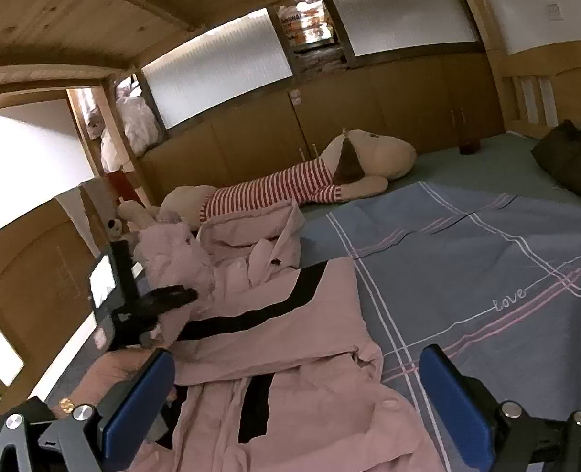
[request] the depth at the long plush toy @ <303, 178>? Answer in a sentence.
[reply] Along the camera's viewing axis, the long plush toy @ <303, 178> is 42.3 inches out.
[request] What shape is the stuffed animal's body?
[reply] Long and tube-like
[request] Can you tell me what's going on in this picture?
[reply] A robot gripper is over a bed where a dusty pink garment with black stripes is spread out, with a long stuffed toy lying behind it and another robot arm at the left.
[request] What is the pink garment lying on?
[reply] A bed with a blue-grey sheet
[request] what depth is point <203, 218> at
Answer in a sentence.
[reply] The estimated depth of point <203, 218> from the camera is 44.3 inches.
